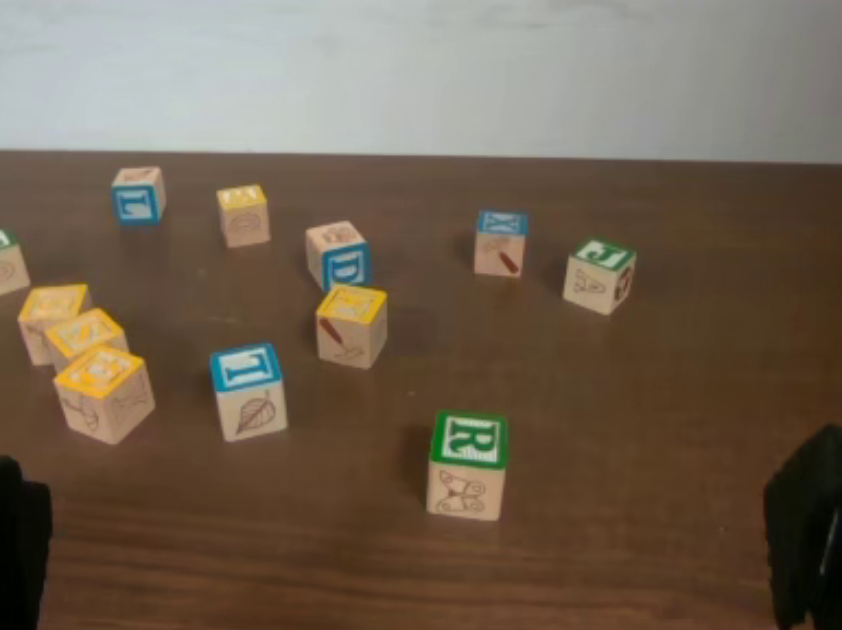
Assess: is the cube near (248,383) too wide for a finger spread of 70 millimetres? Reply YES or NO. -> NO
Is it left or right that the cube near (248,383) needs to move in order to be horizontally centred in the image? -> right
